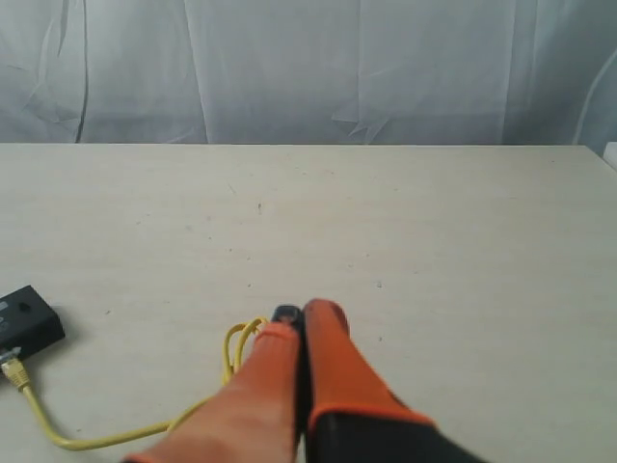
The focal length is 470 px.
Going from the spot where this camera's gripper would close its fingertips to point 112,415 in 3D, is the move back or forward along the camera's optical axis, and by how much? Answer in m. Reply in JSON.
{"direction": "forward", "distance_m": 0.193}

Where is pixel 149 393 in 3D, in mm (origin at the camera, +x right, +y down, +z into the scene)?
(-108, 124, 328)

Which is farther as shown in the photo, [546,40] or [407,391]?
[546,40]

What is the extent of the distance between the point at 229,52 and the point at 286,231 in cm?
34.8

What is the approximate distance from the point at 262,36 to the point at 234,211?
0.302 m

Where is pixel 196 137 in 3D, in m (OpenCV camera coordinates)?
(-0.186, -0.124, 0.794)

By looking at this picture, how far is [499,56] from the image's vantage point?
0.683 meters

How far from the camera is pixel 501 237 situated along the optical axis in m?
0.482

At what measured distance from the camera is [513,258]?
45.3 centimetres

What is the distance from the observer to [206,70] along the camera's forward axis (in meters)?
0.731

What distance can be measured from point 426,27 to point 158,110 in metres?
0.432

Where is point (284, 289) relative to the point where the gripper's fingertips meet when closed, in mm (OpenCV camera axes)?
(-19, 37, 298)

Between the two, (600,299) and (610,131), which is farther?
(610,131)

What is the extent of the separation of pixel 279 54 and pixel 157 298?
43.5 cm

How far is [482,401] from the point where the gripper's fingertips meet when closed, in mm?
252

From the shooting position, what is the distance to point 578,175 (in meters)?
0.596

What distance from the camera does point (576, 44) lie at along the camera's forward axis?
67.0 centimetres

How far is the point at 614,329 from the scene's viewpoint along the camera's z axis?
37.5 centimetres

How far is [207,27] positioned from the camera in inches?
27.40

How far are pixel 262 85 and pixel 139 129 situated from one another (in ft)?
0.751

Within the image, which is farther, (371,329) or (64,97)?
(64,97)

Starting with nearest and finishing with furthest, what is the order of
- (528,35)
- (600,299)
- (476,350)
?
(476,350) → (600,299) → (528,35)

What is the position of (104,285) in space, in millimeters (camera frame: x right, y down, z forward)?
(-181, 65, 427)

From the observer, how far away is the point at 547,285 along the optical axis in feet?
1.379

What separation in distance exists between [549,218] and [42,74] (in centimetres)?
75.6

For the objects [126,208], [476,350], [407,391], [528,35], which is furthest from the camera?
[528,35]

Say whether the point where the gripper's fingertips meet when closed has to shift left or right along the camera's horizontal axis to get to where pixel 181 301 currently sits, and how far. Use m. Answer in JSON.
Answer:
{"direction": "left", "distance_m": 0.107}
